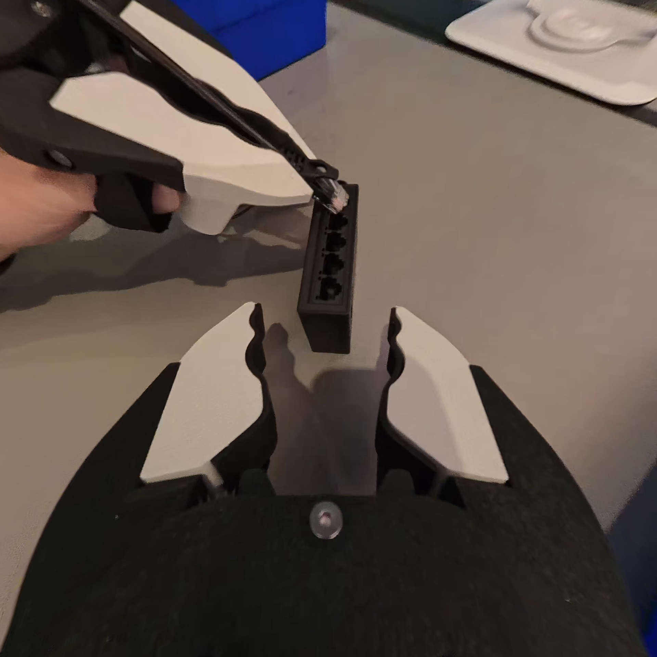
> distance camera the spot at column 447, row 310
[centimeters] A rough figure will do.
18 centimeters
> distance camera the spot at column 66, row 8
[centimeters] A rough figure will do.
10 centimeters
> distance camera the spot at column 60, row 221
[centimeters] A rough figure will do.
13 centimeters
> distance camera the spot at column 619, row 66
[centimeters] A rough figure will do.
26 centimeters
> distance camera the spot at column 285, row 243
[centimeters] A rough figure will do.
21 centimeters
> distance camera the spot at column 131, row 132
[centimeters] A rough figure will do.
10 centimeters
